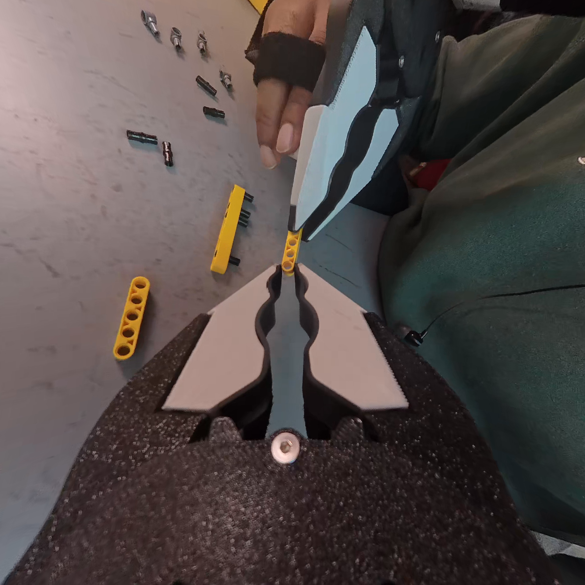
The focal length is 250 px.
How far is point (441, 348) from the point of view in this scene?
20.3 centimetres

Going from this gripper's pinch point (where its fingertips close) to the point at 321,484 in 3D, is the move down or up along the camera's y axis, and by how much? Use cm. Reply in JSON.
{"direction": "down", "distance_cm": 5.1}

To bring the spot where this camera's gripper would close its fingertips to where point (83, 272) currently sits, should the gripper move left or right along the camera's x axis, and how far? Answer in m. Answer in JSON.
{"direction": "left", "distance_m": 0.099}

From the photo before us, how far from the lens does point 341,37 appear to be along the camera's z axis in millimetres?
110

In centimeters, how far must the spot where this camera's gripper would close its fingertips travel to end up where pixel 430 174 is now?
38.0

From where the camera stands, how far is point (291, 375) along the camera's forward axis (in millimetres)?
161

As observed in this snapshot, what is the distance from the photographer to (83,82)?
0.144 metres

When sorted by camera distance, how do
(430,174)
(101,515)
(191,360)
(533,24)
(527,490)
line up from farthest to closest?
(430,174) → (533,24) → (527,490) → (191,360) → (101,515)

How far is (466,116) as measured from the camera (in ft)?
1.020

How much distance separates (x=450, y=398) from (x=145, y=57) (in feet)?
0.885

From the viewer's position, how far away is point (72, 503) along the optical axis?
0.155 ft

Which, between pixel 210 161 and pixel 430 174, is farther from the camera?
pixel 430 174

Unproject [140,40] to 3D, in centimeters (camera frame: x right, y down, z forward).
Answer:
(-11.0, -18.3, 17.8)

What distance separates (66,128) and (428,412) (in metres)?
0.208

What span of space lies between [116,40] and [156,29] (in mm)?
34

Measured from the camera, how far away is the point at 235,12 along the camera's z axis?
0.260 metres

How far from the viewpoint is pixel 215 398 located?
0.066 m

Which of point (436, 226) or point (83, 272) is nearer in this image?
point (83, 272)

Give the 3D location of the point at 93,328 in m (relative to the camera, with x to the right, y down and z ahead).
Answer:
(-0.090, 0.017, 0.111)

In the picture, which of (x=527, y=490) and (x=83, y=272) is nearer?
(x=83, y=272)

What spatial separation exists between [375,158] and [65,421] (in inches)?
8.33

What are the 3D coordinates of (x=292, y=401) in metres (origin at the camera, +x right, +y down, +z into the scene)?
(0.000, 0.069, 0.156)

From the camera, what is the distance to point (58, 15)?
0.148m

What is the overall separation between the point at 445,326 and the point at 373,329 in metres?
0.146

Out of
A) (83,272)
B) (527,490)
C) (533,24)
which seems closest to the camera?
(83,272)

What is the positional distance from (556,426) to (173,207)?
28.0 cm

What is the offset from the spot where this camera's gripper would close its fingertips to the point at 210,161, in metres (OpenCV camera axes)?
(-0.060, -0.081, 0.027)
